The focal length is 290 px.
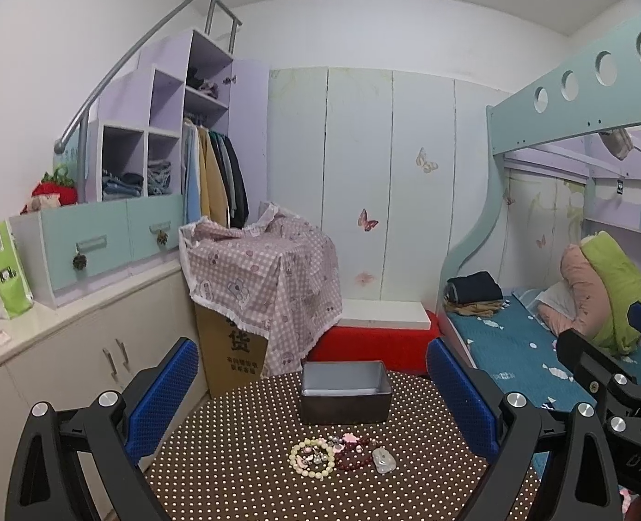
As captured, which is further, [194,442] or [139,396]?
[194,442]

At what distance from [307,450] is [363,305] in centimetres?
138.8

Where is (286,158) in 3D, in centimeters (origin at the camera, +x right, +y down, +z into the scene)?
(-21.0, -63.1, 169.2)

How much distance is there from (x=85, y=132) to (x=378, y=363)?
1.083 m

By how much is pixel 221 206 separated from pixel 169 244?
0.359 m

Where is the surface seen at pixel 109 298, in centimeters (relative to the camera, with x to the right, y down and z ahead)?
(-65.9, 12.1, 71.1)

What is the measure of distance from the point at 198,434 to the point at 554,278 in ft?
7.267

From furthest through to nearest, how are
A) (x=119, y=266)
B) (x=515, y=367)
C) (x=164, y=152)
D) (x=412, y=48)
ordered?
(x=412, y=48) → (x=164, y=152) → (x=515, y=367) → (x=119, y=266)

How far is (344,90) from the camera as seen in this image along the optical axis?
1.544m

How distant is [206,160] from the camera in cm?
127.7

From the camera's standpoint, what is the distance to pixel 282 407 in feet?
1.475

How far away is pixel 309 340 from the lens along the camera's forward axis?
125.8 cm

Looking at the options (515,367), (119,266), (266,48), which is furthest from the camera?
(266,48)

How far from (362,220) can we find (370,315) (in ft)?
1.872

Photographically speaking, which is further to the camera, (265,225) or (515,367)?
(265,225)

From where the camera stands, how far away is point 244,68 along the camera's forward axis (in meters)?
1.502

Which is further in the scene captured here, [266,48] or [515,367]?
[266,48]

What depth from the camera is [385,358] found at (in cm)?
149.9

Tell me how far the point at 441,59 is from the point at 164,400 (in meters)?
2.062

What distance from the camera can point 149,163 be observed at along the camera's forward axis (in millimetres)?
1043

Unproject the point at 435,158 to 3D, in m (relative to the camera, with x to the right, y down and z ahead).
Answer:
(0.693, -0.611, 1.553)

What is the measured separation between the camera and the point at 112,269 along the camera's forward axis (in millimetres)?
823

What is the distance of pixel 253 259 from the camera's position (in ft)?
3.447
